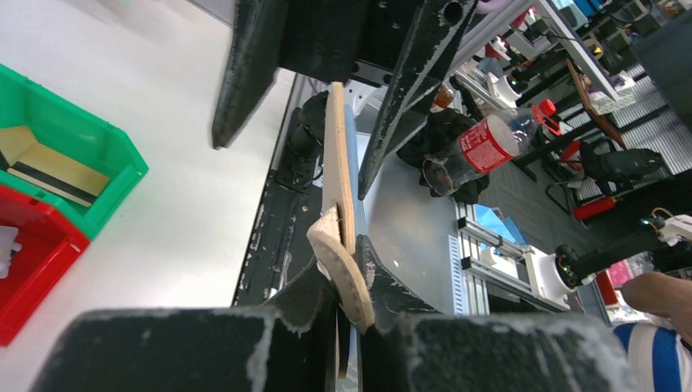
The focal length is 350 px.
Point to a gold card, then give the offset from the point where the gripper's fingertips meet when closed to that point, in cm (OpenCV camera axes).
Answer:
(50,167), offset (-36.8, -5.4, 27.9)

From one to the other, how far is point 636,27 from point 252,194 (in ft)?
15.797

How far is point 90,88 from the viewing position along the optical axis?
20.09 inches

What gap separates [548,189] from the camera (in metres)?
3.711

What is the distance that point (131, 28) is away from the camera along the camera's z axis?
59.6cm

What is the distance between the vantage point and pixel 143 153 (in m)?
0.515

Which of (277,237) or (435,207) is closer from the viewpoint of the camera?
(277,237)

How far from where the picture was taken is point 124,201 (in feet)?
1.542

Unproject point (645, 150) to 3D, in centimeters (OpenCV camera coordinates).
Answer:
(282.8, -44.6, 335.8)

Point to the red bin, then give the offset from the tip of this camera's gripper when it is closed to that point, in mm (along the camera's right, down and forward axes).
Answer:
(42,246), offset (-344, 36, 241)

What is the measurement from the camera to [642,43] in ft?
12.180

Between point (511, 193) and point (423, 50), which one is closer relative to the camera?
point (423, 50)

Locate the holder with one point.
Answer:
(339, 163)

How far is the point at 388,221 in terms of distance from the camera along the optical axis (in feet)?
2.491

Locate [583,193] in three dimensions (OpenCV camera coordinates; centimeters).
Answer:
(258.9, -3.5, 392.1)

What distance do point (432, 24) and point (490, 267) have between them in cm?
83.3

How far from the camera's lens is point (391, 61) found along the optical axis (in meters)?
0.194

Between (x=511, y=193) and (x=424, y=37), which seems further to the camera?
(x=511, y=193)

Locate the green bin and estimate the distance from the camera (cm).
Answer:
(98, 143), 44.1 cm

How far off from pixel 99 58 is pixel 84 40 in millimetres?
35

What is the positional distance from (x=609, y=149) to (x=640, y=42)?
1252 mm
